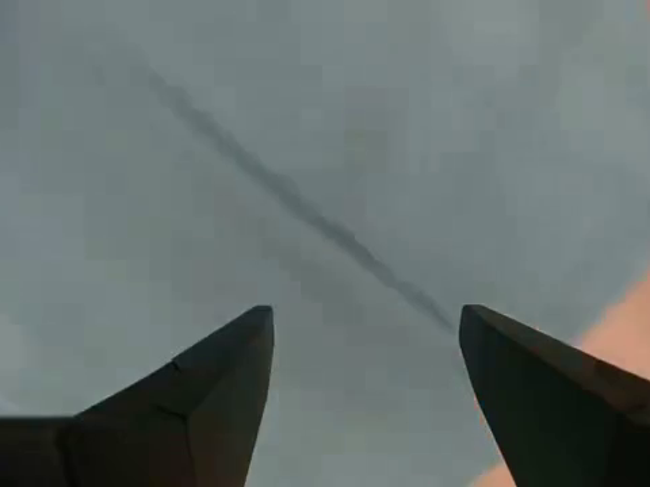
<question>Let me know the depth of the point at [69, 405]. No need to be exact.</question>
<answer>approximately 142 mm</answer>
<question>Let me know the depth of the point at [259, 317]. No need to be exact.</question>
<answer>approximately 97 mm</answer>
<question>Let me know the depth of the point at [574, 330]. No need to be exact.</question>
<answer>approximately 143 mm</answer>
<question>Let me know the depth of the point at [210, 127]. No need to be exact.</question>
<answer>approximately 130 mm</answer>
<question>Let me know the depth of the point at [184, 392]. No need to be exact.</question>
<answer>approximately 62 mm</answer>
